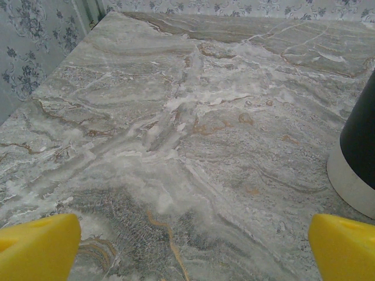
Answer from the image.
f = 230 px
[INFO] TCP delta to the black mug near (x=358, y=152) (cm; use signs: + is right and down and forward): +9.9, -0.7, +5.2
